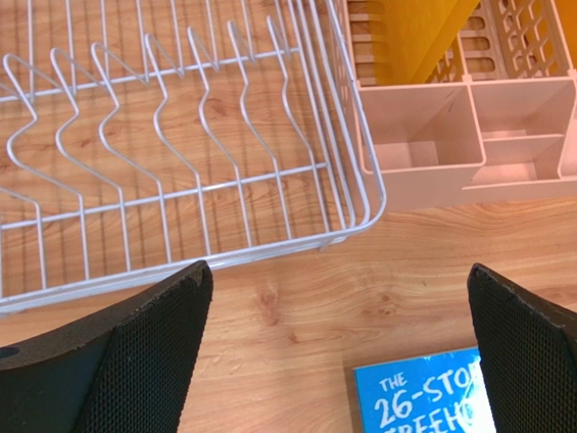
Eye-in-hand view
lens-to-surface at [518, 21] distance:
366 mm.
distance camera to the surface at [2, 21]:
433 mm.
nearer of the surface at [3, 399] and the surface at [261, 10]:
The surface at [3, 399].
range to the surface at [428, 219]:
359 mm.
